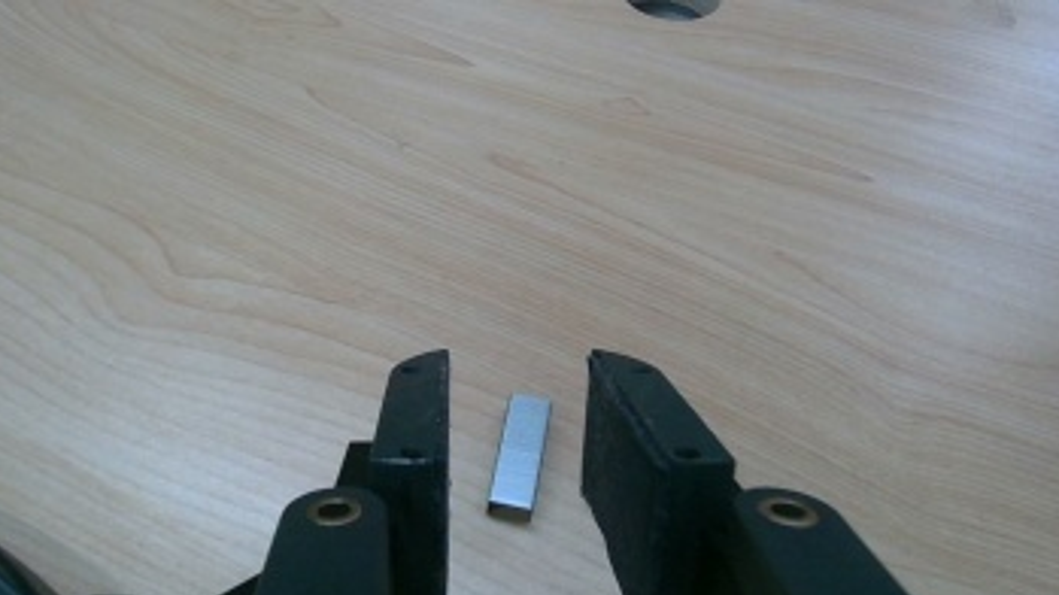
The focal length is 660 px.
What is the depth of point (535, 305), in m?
0.227
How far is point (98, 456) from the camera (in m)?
0.195
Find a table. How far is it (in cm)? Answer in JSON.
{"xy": [198, 195], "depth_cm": 25.5}
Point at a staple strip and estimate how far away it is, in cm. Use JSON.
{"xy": [520, 456], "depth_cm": 18.6}
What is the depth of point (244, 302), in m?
0.227
